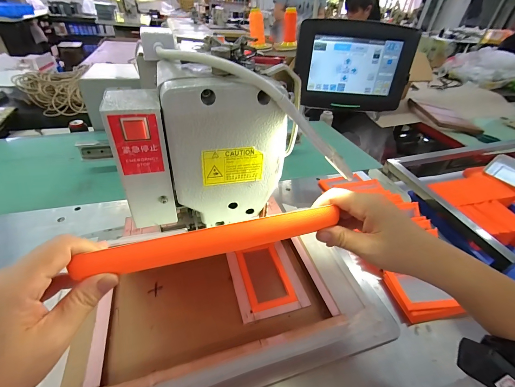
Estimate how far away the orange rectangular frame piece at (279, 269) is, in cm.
35.6
